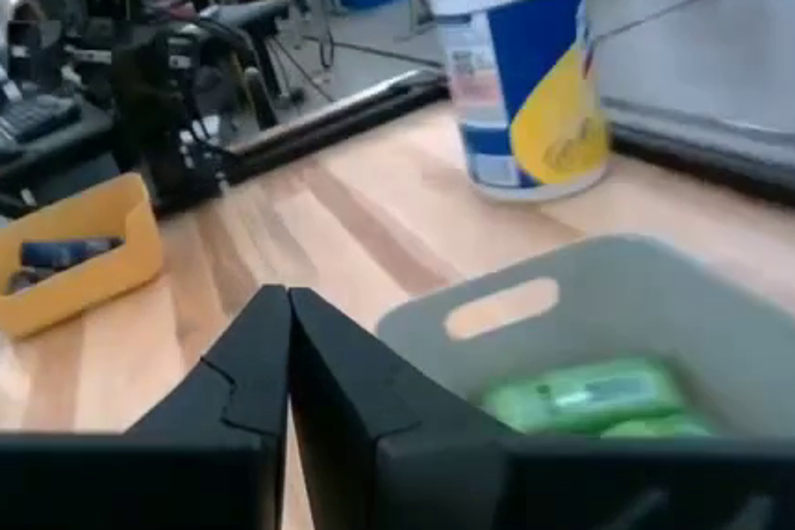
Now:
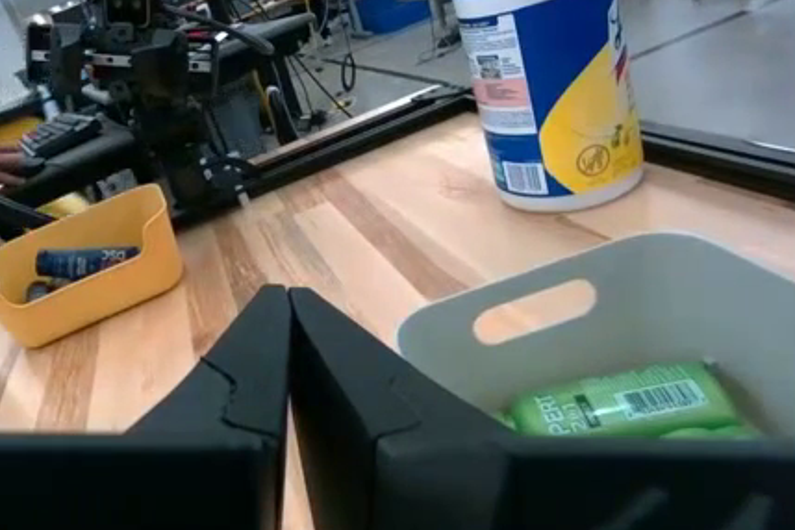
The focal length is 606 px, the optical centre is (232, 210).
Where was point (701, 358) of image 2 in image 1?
[657, 352]
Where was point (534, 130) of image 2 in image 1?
[505, 125]
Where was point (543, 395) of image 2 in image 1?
[512, 386]
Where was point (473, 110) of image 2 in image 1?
[448, 99]
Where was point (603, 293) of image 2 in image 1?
[566, 291]
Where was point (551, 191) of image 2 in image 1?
[522, 183]
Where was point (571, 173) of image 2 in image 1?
[541, 166]
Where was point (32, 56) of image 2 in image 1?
[12, 50]
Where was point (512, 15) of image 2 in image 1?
[485, 14]
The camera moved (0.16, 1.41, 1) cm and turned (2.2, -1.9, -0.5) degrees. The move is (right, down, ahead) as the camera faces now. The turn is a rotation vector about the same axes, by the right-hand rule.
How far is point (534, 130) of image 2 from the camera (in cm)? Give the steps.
Same point in image 1: (505, 125)
Lens distortion: small
Without the rotation = (505, 125) rotated by (-2.2, 1.9, 0.5) degrees = (529, 150)
Disparity in y = 150 - 130 = 20 px
Pixels from centre = 150 - 210 = -60 px
Depth = (focal length * move down - pixels from centre * move ahead) / disparity = (606 * 1.41 - (-60) * 1) / 20 = (854.46 - (-60)) / 20 = 914.46 / 20 = 45.7 cm
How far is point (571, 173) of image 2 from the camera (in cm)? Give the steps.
Same point in image 1: (541, 166)
Lens distortion: small
Without the rotation = (541, 166) rotated by (-2.2, 1.9, 0.5) degrees = (566, 192)
Disparity in y = 192 - 173 = 19 px
Pixels from centre = 192 - 210 = -18 px
Depth = (focal length * move down - pixels from centre * move ahead) / disparity = (606 * 1.41 - (-18) * 1) / 19 = (854.46 - (-18)) / 19 = 872.46 / 19 = 45.9 cm
